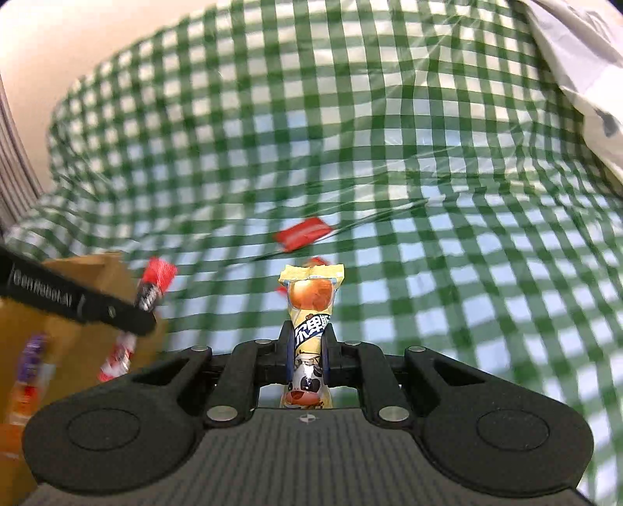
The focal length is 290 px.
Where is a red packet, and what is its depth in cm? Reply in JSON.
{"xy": [312, 229], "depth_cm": 44.5}
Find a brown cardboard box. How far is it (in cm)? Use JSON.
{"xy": [78, 348], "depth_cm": 21.1}
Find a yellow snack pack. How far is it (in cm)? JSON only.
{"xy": [312, 287], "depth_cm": 14.6}
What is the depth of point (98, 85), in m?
0.449
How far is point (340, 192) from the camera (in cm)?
49.1
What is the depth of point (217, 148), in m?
0.511
